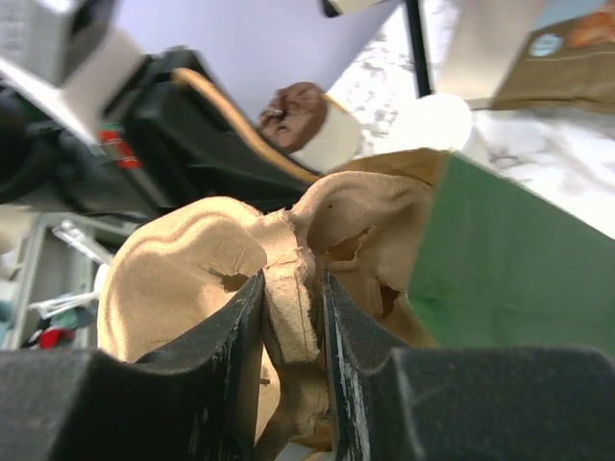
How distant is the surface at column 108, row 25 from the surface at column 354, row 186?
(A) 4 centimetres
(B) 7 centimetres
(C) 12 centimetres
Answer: C
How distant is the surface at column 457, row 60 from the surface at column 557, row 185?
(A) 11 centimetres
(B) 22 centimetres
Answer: B
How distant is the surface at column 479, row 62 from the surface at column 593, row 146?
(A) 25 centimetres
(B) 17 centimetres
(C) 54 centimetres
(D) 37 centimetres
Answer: B
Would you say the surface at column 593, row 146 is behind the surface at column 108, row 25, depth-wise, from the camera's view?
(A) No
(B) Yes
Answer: B
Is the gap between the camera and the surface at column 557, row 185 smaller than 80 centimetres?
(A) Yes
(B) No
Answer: A
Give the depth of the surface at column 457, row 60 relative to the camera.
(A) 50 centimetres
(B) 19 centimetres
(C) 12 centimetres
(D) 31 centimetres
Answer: A
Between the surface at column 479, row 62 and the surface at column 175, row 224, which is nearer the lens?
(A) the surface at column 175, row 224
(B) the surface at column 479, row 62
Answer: A
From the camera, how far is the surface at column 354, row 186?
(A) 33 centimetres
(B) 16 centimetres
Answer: B
